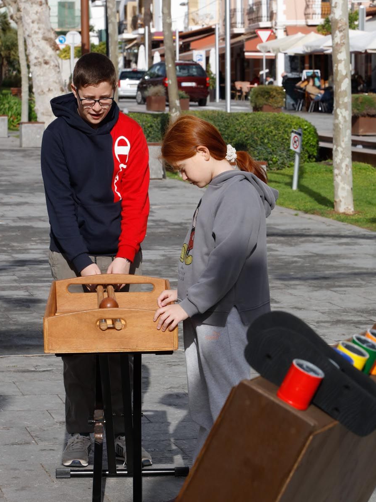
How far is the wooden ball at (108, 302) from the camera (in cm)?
360.7
